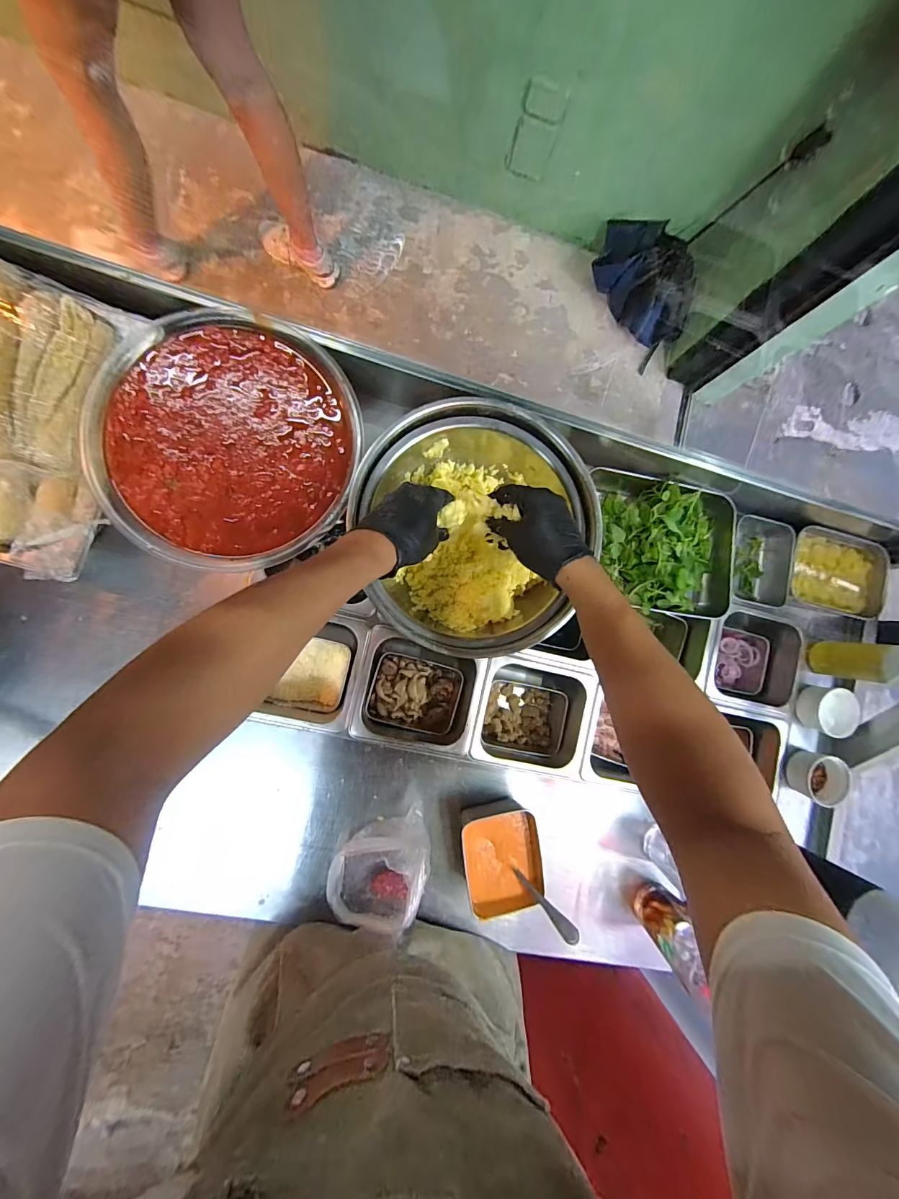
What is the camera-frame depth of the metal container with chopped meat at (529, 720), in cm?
65.6
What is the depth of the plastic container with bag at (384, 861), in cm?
53.2
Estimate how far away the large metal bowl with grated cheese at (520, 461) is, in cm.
54.4
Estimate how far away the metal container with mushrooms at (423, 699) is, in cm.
63.3
